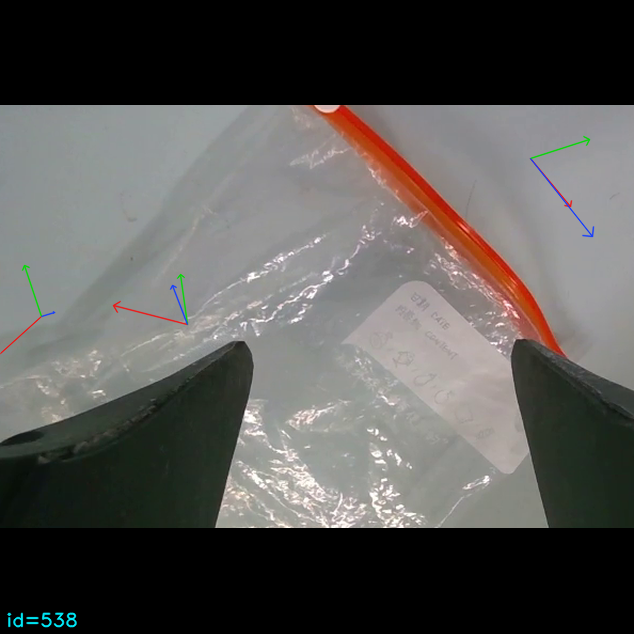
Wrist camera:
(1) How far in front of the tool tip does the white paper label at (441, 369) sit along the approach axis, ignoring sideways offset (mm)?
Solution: 79
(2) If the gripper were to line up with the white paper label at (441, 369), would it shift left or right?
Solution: right
